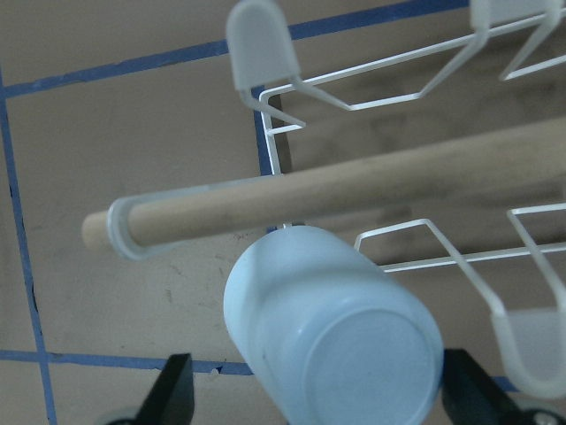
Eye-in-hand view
Tell me how far into the scene the surface at (x=392, y=245) sits, measured from the camera.
271 millimetres
Tell me how far into the scene the surface at (x=48, y=252) sits, measured from the camera.
362 millimetres
Tell me how far into the scene the surface at (x=222, y=266) sits, measured from the camera.
312 millimetres
Tell me how far into the scene the surface at (x=172, y=315) sits, measured from the camera.
331 millimetres
Tell me how far into the scene the surface at (x=209, y=369) sits, measured from the camera.
327 millimetres
Tell me how far into the scene the surface at (x=76, y=137) sits, measured from the camera.
337 millimetres
